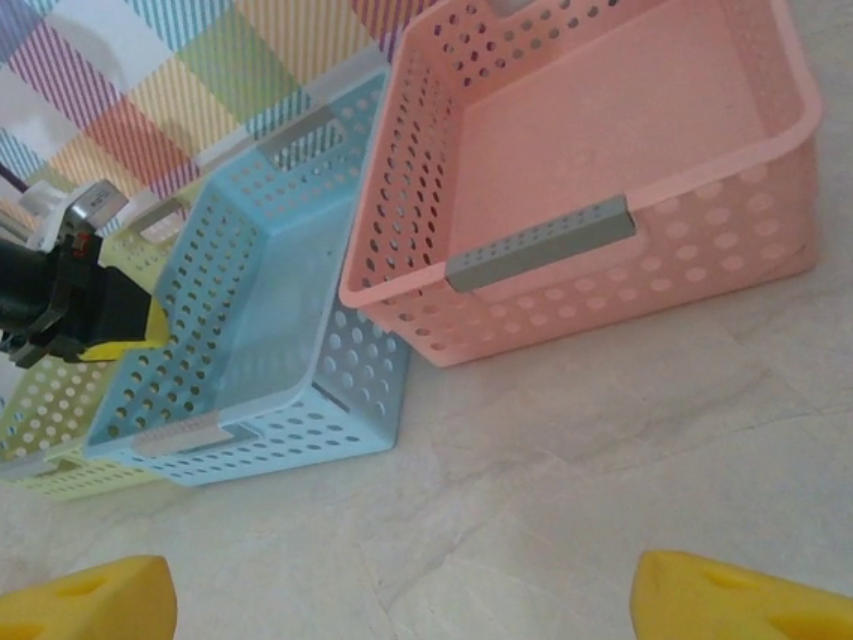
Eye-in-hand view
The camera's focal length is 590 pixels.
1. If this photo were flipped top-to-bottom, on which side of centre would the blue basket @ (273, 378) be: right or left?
left
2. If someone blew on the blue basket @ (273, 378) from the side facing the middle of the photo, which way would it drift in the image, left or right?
left
